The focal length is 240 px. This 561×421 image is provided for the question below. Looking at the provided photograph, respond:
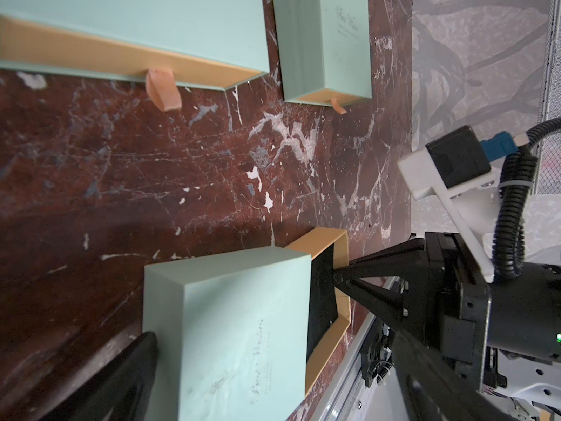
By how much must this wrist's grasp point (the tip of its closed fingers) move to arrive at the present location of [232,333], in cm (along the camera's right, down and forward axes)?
(-1.8, -0.2, 0.3)

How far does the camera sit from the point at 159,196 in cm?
11.2

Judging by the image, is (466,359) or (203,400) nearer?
(203,400)

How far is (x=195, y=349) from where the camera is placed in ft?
0.282

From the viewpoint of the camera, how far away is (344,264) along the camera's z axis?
221mm

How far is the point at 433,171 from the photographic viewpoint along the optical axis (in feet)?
0.519

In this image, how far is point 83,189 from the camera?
0.292 feet

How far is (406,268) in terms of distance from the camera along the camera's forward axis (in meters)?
0.173

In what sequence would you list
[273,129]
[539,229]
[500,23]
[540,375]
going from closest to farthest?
[273,129]
[540,375]
[500,23]
[539,229]

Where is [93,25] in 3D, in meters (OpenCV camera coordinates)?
(-0.050, -0.046, 0.061)

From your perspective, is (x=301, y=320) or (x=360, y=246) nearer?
(x=301, y=320)

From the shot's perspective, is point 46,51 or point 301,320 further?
point 301,320

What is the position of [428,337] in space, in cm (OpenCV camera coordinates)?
(10.4, 8.4, 16.9)

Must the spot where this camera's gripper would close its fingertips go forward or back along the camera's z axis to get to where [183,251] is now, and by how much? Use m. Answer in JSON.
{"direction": "forward", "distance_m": 0.028}

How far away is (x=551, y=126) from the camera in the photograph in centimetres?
15.1

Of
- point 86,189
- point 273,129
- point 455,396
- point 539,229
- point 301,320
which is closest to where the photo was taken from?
point 455,396

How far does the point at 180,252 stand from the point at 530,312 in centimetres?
20.7

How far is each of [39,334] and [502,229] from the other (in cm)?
23.1

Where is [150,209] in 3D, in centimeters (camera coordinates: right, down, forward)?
(-6.1, 0.0, 10.9)

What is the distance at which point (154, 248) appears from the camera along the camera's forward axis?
11.1 centimetres

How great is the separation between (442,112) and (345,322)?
1.808 ft

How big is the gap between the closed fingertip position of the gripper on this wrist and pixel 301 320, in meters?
0.043

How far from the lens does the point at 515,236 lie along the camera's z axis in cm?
14.4

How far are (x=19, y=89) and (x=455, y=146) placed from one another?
0.689 ft

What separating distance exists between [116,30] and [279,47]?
0.431 ft

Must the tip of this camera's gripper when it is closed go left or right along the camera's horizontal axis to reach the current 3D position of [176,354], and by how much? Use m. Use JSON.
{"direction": "left", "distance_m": 0.035}

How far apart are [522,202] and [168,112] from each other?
0.205 meters
